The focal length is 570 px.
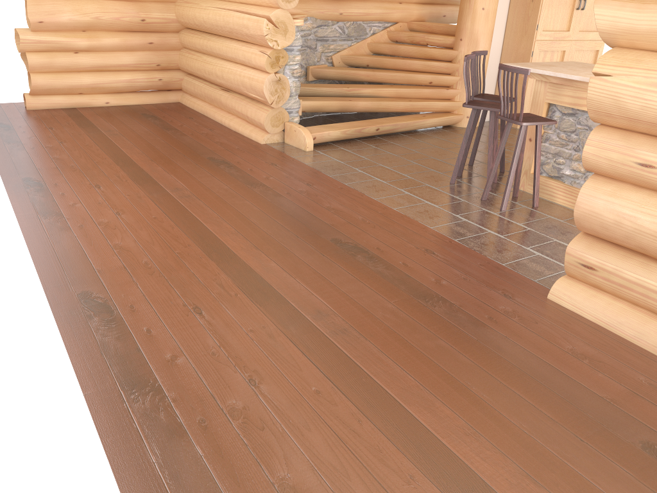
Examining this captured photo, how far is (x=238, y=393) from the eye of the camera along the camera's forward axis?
9.34 feet

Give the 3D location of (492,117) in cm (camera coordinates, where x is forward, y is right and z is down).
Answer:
(583, 168, -132)

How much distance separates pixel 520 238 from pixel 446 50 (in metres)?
4.76

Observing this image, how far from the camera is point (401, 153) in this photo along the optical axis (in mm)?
7284

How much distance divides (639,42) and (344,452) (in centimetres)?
283

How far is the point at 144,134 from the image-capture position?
7504 mm

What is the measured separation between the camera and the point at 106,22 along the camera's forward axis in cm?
853

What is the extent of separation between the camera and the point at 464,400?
9.45ft

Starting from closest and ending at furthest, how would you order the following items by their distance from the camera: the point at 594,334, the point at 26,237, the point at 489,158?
the point at 594,334, the point at 26,237, the point at 489,158

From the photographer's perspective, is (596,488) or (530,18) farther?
(530,18)

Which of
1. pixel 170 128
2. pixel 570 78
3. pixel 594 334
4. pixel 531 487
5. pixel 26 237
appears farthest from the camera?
pixel 170 128

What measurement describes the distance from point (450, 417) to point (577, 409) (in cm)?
67

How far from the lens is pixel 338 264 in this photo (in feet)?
13.9

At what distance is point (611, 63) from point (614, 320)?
1.55 metres

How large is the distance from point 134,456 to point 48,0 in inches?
309

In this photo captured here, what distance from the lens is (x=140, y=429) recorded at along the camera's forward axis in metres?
2.59

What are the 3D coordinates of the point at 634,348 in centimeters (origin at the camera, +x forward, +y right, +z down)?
(340, 183, 61)

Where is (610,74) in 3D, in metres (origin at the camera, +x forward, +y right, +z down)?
(3.34, 1.65, -1.01)

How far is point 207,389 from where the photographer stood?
2859 mm

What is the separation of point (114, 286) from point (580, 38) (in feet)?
27.4

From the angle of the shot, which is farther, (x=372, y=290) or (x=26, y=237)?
(x=26, y=237)

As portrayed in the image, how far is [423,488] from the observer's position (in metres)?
2.36

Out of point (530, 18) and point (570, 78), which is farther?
point (530, 18)
